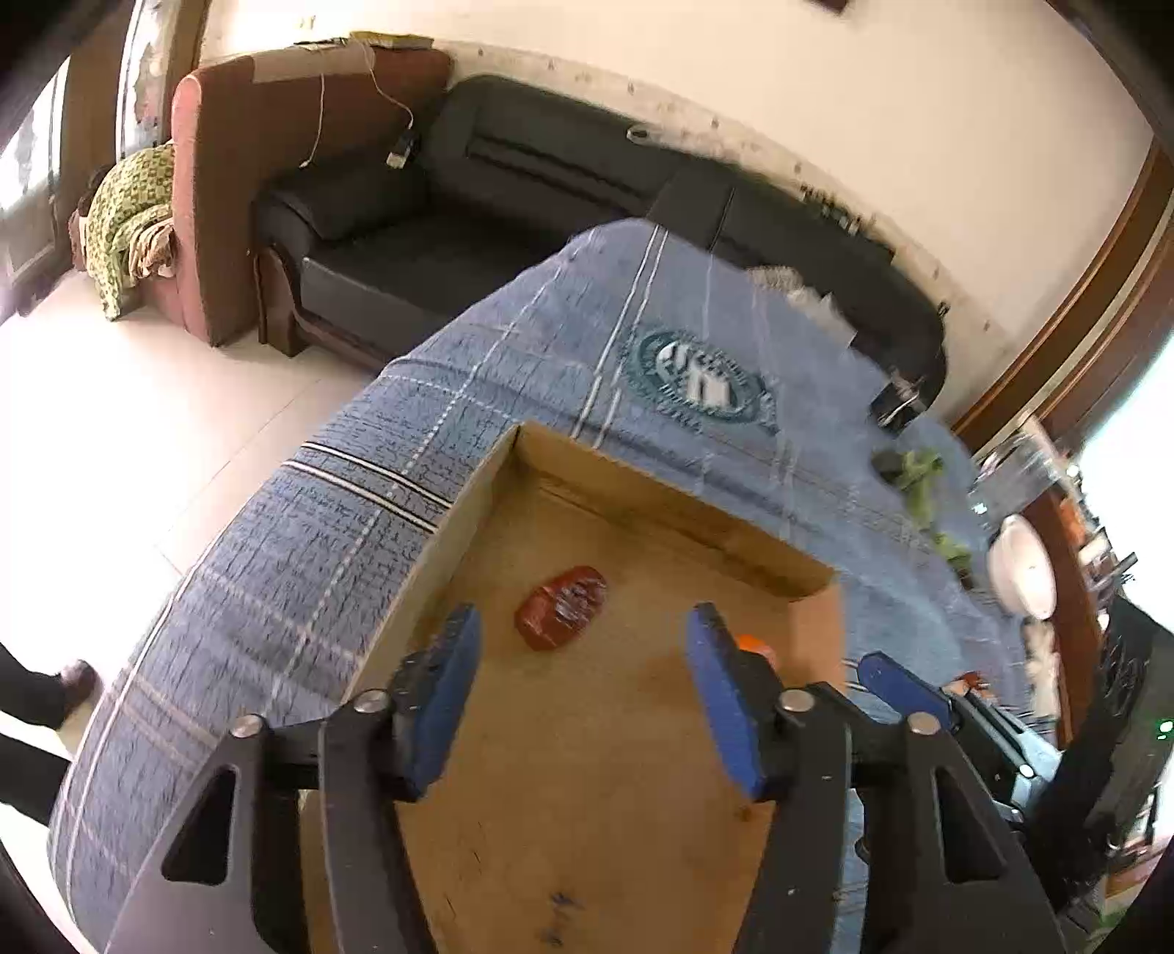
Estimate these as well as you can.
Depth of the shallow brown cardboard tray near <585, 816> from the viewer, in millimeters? Roughly 150 millimeters
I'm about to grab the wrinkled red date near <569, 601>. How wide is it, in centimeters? Roughly 2.6 centimeters
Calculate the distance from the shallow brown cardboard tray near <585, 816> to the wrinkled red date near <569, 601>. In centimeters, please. Roughly 9.4 centimeters
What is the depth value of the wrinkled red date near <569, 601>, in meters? Roughly 0.187 meters
